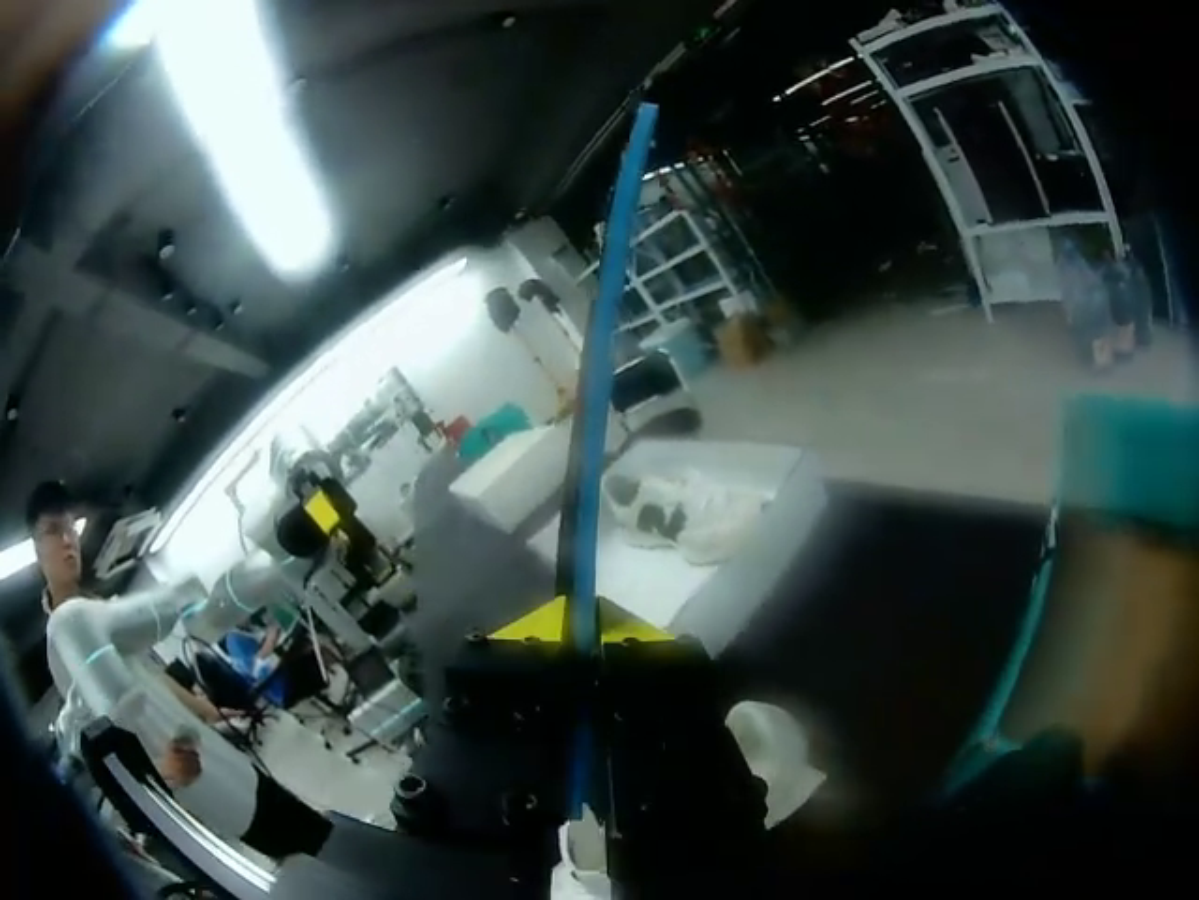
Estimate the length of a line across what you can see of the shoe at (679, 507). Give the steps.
Physical size: about 11.1 cm
Opposite edges: (668, 547), (690, 473)
Size in the image = sqrt((690 - 668)^2 + (547 - 473)^2) = 77 px
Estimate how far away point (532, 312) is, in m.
4.556
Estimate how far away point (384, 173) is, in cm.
261.5
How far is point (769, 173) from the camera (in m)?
2.811
